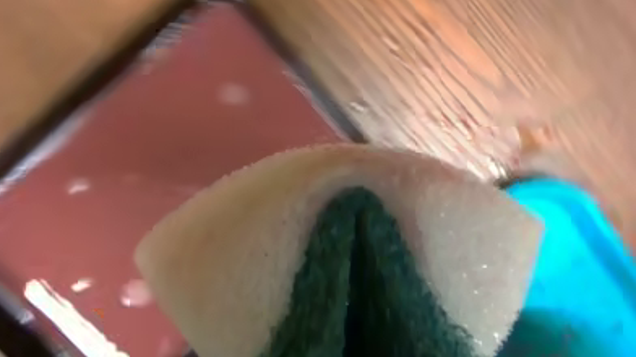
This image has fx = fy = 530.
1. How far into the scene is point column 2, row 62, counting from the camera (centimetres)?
34.7 cm
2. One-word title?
Sponge
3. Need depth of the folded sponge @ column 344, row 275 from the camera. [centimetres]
6.5 cm
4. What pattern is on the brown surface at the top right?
Streaky wood grain
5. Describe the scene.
A folded sponge, pale on the outside and dark green on the inside, is close to the camera. Behind it are a flat reddish-brown surface with a dark edge and a brown wood-grain surface. Part of a bright blue object shows at the right.
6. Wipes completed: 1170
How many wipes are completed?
1170 wipes have been completed.
